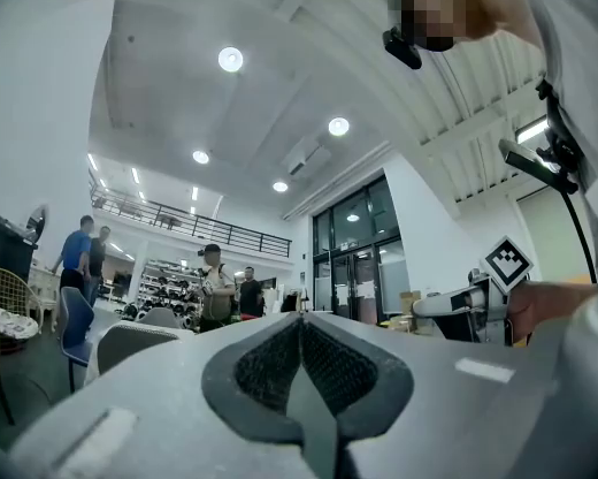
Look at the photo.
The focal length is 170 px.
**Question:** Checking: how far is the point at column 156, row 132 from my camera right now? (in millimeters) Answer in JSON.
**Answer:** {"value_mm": 4183}

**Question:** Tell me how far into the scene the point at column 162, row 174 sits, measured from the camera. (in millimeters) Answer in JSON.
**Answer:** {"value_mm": 5429}

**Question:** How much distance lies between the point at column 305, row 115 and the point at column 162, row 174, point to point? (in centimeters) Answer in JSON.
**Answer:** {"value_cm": 569.7}

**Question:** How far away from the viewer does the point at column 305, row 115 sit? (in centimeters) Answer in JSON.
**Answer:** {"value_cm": 424.5}

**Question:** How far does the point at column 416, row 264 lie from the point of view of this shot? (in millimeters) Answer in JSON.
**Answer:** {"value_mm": 3177}

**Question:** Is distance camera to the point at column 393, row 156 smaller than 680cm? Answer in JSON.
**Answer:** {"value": true}

